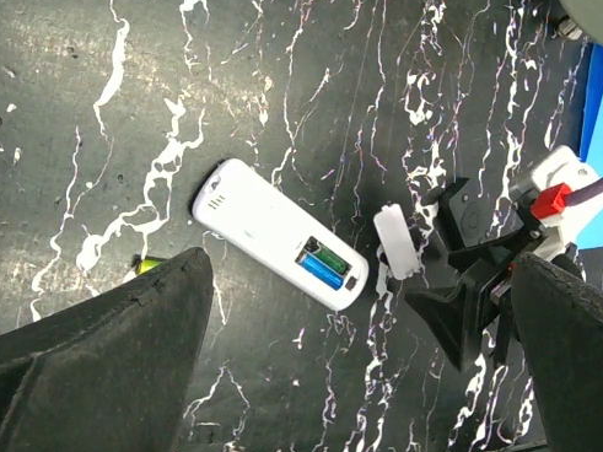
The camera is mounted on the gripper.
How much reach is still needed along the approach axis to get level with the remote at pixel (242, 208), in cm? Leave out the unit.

12.1

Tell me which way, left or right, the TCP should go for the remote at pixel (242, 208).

left

